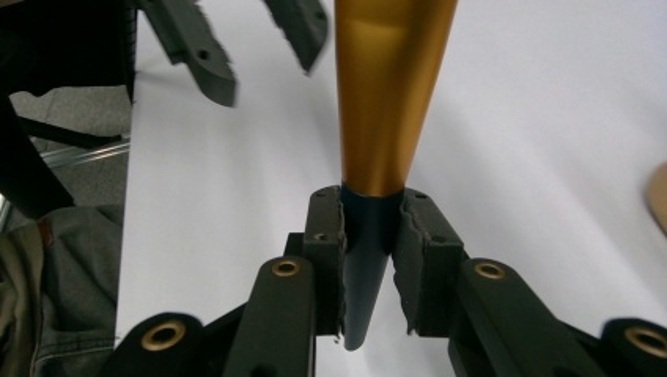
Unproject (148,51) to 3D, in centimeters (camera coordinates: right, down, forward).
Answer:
(-18.5, -13.8, 34.1)

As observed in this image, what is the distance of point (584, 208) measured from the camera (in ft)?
0.648

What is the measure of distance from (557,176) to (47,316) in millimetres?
386

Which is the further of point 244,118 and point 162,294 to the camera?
point 244,118

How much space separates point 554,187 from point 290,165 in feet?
0.555

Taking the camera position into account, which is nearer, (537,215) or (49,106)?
(537,215)

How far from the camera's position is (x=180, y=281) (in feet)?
0.660

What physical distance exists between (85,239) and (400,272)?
332 mm

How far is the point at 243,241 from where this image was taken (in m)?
0.212

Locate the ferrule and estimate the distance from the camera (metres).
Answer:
[389, 95], 0.066 metres

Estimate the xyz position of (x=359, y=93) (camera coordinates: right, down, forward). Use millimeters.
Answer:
(5, -19, 67)

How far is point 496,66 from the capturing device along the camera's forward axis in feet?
0.900

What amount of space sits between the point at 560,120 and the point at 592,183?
0.175ft

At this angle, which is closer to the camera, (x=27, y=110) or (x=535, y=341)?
(x=535, y=341)

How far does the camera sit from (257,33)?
1.111ft

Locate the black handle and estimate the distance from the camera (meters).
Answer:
(370, 259), 0.100 meters

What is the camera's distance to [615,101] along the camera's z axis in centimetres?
23.9

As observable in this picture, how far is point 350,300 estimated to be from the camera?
4.75 inches

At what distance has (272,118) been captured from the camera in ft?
0.887
